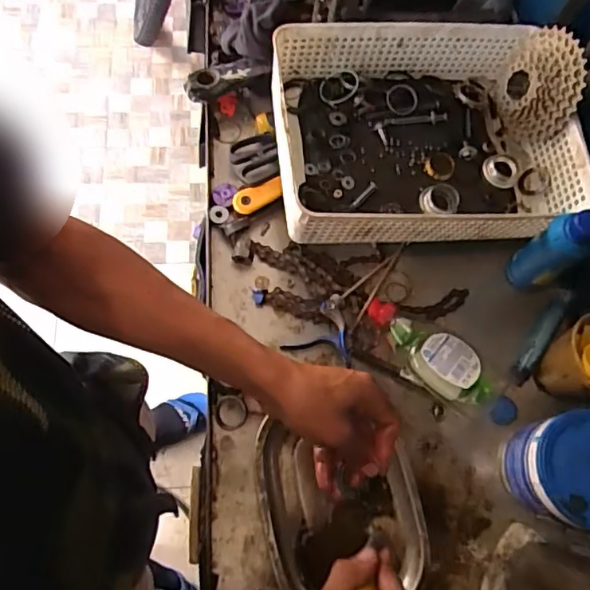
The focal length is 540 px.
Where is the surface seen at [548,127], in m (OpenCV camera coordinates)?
(0.285, -0.190, 0.631)

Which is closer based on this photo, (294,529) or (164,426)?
(294,529)

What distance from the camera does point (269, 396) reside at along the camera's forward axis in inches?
18.27

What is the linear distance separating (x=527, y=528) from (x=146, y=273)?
46.0cm

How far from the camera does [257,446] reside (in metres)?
0.552

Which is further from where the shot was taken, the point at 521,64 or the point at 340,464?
the point at 521,64

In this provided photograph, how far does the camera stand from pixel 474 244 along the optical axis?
66.9 centimetres

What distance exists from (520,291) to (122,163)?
1283mm

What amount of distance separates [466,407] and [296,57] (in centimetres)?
44.4

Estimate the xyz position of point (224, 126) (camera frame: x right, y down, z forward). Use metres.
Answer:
(-0.096, -0.227, 0.715)

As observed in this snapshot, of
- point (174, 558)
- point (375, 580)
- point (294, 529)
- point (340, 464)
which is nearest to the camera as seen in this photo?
point (375, 580)

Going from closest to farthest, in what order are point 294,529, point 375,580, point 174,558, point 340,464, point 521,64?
point 375,580
point 340,464
point 294,529
point 521,64
point 174,558

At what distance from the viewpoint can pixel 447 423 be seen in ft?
2.034

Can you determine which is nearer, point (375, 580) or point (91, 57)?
point (375, 580)

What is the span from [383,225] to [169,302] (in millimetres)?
241

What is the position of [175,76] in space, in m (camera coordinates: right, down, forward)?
(-0.391, -0.714, 1.717)

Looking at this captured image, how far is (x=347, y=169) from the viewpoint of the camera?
64.1 centimetres

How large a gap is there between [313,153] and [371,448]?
0.335 metres

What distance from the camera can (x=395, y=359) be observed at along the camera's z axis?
628 mm

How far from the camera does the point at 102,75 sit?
167.7 centimetres

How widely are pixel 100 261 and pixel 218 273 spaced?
22.1cm

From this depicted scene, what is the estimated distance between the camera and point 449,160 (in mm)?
654

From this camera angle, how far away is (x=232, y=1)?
760mm
